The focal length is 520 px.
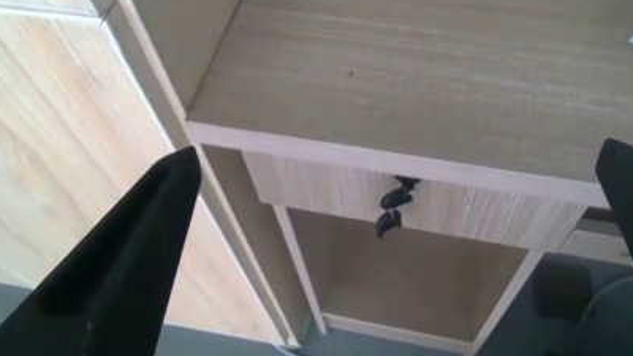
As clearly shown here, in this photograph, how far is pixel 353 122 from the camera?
0.372 metres

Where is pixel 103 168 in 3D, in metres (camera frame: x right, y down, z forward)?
(-0.180, -0.008, 0.452)

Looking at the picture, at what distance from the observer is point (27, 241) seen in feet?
2.194

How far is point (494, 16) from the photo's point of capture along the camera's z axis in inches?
16.52

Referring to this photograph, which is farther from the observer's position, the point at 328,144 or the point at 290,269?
the point at 290,269

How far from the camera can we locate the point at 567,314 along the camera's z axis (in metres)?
0.932

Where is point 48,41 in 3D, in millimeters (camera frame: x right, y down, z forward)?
(-162, -82, 325)

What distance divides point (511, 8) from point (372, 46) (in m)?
0.123

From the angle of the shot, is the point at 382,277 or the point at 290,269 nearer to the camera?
the point at 290,269

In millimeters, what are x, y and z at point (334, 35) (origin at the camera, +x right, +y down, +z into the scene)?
(14, -114, 421)

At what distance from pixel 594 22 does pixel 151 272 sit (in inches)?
16.61

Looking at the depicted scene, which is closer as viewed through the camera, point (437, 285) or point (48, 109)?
point (48, 109)

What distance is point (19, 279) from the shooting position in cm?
84.1

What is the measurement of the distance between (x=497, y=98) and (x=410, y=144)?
0.251 ft

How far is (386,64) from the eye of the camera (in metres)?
0.400

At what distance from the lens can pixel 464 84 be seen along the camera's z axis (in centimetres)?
38.3

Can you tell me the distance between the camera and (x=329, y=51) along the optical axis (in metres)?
0.413

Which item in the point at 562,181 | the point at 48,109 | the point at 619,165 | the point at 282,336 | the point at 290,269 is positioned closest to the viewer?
the point at 619,165

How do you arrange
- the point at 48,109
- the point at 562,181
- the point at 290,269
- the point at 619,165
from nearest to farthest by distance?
the point at 619,165 → the point at 562,181 → the point at 48,109 → the point at 290,269

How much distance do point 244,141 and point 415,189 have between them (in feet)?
0.452

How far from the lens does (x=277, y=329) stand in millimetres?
806

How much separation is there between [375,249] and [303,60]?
56.0 centimetres

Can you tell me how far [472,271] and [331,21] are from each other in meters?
0.583
